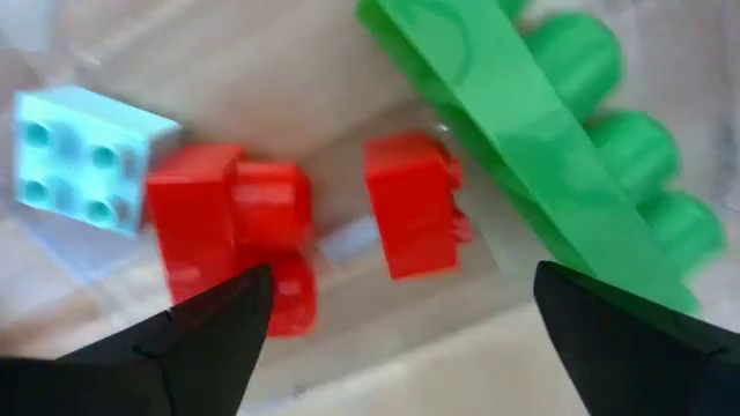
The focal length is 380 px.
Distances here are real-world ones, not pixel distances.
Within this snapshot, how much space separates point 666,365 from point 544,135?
4.9 centimetres

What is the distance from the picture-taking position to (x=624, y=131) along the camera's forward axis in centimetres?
9.7

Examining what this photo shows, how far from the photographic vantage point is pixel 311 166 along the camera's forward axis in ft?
0.408

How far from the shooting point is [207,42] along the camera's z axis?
10.8cm

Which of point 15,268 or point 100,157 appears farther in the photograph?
point 15,268

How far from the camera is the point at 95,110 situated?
0.103 m

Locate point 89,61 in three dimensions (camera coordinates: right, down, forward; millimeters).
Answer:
(-85, -45, 110)

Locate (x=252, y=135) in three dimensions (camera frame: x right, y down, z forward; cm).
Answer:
(-3.9, -2.4, 12.0)

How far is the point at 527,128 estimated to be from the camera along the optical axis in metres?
0.082

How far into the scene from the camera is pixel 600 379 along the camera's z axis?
0.263 feet

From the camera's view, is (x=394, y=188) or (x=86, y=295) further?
(x=86, y=295)

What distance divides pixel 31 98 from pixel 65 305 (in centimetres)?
9.1

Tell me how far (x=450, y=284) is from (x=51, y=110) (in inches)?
5.32

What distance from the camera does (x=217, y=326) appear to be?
7.5 cm

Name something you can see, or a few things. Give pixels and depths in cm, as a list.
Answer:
- red brick (407, 207): 9.2 cm

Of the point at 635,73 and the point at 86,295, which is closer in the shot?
the point at 635,73

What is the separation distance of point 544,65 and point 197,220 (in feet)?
0.301

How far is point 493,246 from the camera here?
0.138 meters
